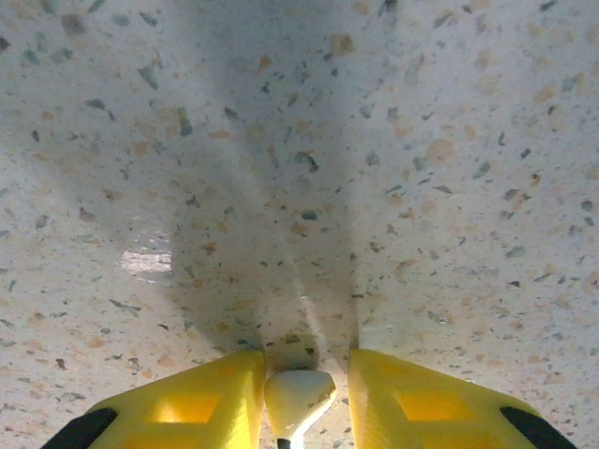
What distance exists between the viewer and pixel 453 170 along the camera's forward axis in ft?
0.227

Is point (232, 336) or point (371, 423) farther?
point (232, 336)

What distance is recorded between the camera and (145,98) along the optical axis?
0.063 metres

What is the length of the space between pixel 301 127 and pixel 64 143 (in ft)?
0.135

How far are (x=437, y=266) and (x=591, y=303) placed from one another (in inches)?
1.47

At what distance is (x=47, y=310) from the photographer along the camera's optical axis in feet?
0.276

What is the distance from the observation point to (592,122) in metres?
0.065

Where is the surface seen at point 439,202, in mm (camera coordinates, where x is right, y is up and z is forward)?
(26, 4, 72)

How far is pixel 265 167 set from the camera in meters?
0.069

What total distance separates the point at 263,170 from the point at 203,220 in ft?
0.051

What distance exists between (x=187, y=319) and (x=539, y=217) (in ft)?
0.247

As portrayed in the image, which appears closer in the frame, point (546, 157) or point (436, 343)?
point (546, 157)

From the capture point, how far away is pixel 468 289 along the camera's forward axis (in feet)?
0.269

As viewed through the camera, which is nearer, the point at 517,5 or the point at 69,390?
the point at 517,5

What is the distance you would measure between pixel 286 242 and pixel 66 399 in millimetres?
74

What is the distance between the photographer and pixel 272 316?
3.35 inches

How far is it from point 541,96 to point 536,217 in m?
0.023

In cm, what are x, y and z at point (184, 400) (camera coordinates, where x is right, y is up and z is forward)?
(-2.1, -3.3, 7.1)

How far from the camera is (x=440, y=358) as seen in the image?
0.092 m

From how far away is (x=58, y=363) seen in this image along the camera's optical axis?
92mm

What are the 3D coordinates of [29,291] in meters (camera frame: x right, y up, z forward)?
(-0.058, -0.014, 0.081)
